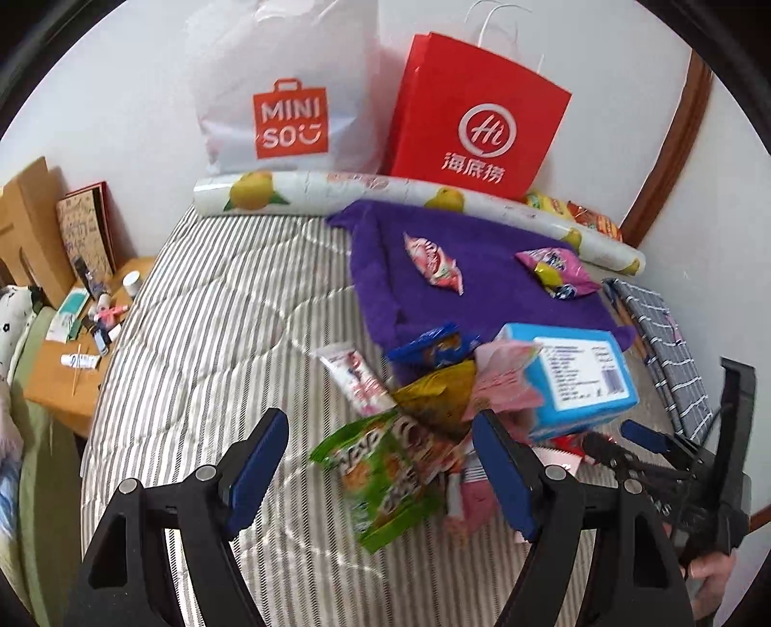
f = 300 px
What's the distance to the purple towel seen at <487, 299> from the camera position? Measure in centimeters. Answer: approximately 32 centimeters
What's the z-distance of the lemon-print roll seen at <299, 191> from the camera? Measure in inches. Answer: approximately 12 inches
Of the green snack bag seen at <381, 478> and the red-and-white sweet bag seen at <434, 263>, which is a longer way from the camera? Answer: the red-and-white sweet bag
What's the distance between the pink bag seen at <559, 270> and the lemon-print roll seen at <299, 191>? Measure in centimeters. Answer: approximately 34 centimeters
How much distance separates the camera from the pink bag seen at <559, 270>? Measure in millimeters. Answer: approximately 322 millimeters
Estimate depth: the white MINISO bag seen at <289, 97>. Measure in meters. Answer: approximately 0.24 meters
